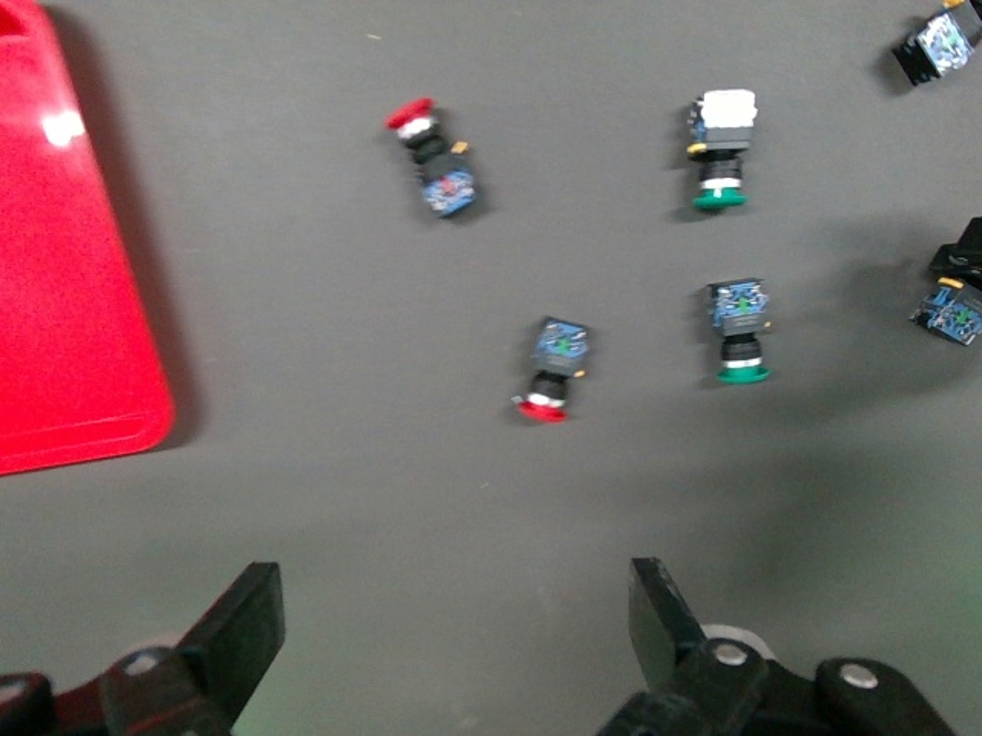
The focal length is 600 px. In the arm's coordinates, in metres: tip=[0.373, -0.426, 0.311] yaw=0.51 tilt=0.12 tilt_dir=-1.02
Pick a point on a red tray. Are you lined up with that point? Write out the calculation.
Red tray: pixel (83, 384)
Where the gripper would land: (480, 368)
Error right in the picture: about -0.319 m
Error up in the picture: about -0.006 m
Picture right, in the arm's axes = (cos(yaw), sin(yaw)) = (cos(0.51), sin(0.51)) = (0.873, 0.488)
Picture up, in the arm's axes = (-sin(yaw), cos(yaw)) = (-0.488, 0.873)
Move = error right * picture right + error up * picture up = -0.319 * (0.873, 0.488) + (-0.006) * (-0.488, 0.873) = (-0.276, -0.161) m
Goal = tip + move = (0.373, -0.426) + (-0.276, -0.161) = (0.097, -0.587) m
Distance to move = sqrt((-0.276)^2 + (-0.161)^2) = 0.320 m
Lined up (within 0.02 m)? 0.320 >= 0.02, so no
